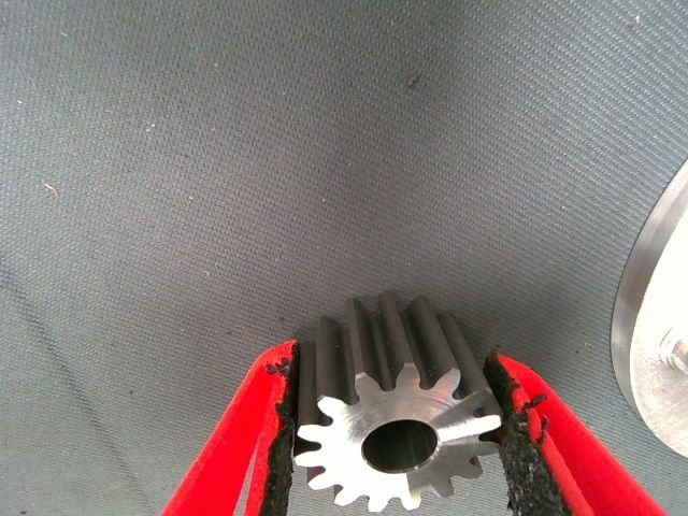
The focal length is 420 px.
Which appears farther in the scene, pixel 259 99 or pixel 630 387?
pixel 630 387

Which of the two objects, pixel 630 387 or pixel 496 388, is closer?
pixel 496 388

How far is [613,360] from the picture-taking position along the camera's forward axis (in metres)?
0.113

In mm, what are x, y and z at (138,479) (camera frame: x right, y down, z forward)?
(-62, 63, 121)

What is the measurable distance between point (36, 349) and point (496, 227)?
0.358 ft

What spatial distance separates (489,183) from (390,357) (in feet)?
0.135

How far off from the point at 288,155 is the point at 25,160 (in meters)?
0.048

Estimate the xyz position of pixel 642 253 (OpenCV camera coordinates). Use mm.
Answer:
(67, -2, 95)

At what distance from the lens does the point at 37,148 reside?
0.249 feet

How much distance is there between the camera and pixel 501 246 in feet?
0.309

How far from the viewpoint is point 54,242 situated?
0.085 m

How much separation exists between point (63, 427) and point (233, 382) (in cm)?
4.7

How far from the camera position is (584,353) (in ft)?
0.367

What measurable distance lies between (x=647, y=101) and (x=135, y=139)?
98 mm

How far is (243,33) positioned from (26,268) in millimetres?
66

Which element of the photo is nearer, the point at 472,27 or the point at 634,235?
the point at 472,27

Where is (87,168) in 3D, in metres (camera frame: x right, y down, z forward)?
(-0.050, -0.018, 0.078)

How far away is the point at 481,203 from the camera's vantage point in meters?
0.089

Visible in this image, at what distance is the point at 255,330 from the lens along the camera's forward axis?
9.9cm

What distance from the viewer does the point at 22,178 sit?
7.8cm

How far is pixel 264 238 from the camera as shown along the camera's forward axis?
0.089 meters
